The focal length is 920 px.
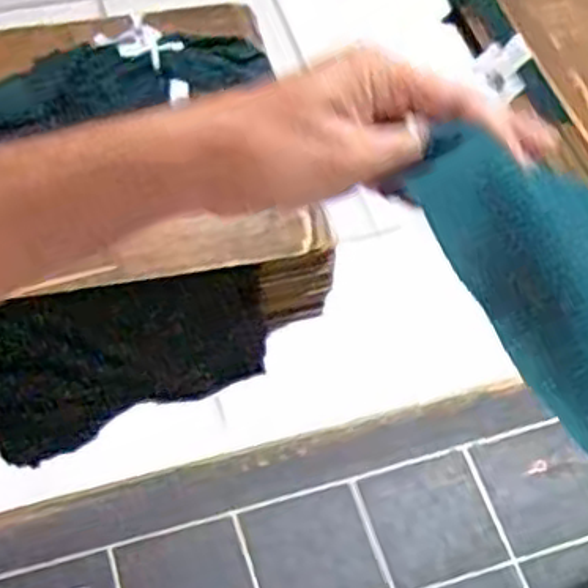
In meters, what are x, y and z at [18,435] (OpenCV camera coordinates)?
(-0.476, 0.245, 1.572)

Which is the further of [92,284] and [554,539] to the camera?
[92,284]

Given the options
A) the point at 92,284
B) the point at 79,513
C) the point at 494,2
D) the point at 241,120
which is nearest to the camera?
the point at 241,120

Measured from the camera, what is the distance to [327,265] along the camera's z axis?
5.295 ft

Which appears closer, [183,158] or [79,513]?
[183,158]

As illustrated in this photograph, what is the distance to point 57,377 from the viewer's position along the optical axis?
1574mm

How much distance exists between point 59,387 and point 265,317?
386 mm

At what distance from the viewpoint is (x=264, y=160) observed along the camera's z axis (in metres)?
0.381

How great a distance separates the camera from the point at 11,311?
4.936 feet

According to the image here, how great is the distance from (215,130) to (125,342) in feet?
4.122

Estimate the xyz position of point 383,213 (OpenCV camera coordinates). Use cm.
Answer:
(17.7, -15.8, 181.9)

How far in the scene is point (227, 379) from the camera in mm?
1674

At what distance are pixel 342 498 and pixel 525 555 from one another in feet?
0.496

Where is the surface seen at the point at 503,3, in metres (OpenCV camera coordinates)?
(0.461, -0.638, 2.045)

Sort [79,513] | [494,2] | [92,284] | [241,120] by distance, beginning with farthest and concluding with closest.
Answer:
[494,2] → [92,284] → [79,513] → [241,120]

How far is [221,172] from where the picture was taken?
0.386 metres

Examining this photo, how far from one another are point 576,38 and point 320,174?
177.3 cm

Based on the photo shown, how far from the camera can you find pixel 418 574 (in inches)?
28.04

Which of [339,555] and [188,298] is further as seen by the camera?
[188,298]

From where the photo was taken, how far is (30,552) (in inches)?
27.25

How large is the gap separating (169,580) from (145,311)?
2.983 ft

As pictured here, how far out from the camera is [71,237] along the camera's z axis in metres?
0.404

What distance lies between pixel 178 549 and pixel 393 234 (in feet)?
3.969
